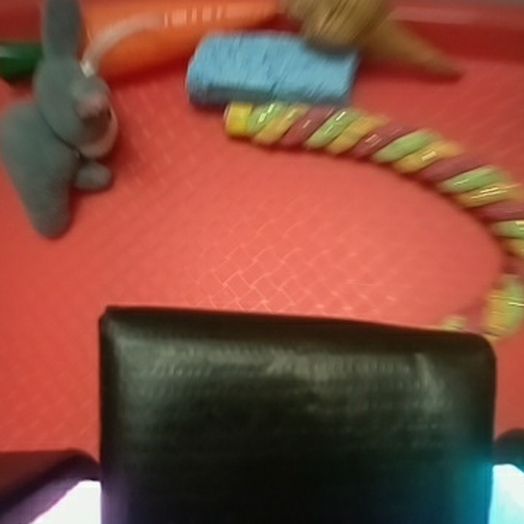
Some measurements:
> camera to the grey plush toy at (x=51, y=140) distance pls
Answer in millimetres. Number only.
187
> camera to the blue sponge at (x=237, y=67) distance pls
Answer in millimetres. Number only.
203
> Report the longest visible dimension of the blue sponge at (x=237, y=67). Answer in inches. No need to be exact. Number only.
3
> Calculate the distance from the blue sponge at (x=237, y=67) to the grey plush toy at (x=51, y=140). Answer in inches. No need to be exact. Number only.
3
